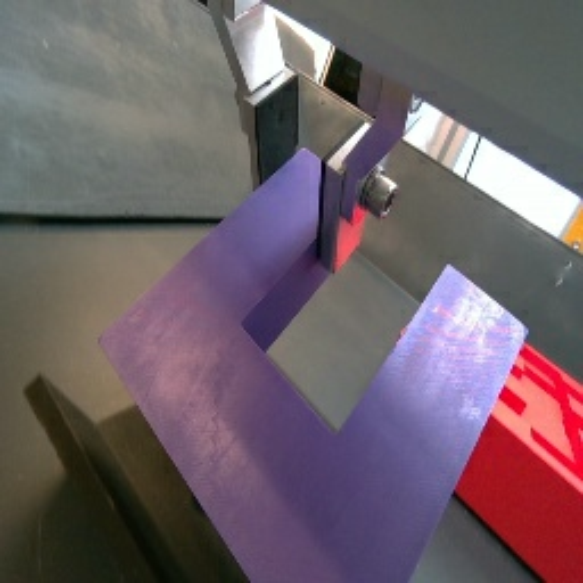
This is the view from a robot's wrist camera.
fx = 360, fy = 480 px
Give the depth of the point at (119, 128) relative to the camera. 0.308 m, roughly.
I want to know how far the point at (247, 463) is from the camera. Close to 0.135 m.
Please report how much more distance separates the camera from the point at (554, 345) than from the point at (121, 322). The gap is 0.292 m.
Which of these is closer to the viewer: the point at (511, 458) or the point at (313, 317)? That's the point at (511, 458).
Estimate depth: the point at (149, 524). Roughly 0.133 m.
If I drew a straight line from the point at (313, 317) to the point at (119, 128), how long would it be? Just about 0.215 m.
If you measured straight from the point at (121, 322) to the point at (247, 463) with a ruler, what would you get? ~0.077 m
